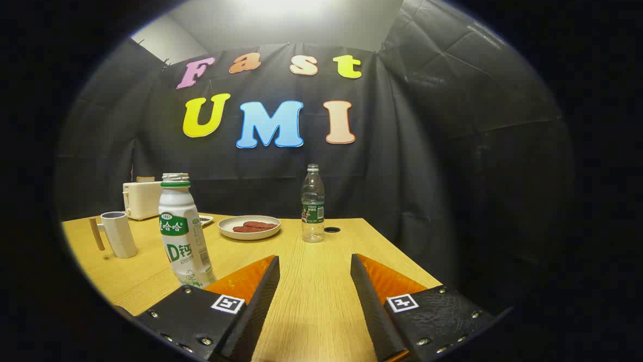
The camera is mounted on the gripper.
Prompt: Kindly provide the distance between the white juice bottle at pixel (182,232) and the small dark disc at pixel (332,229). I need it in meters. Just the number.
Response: 0.49

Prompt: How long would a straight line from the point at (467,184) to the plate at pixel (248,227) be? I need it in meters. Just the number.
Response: 0.76

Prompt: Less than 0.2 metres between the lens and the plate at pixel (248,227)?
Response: No

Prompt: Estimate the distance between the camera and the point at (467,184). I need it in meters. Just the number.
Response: 0.47

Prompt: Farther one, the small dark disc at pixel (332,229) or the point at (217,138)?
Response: point at (217,138)

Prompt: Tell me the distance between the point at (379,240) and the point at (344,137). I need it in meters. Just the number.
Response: 0.70

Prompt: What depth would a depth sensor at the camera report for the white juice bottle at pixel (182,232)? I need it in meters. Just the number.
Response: 0.14

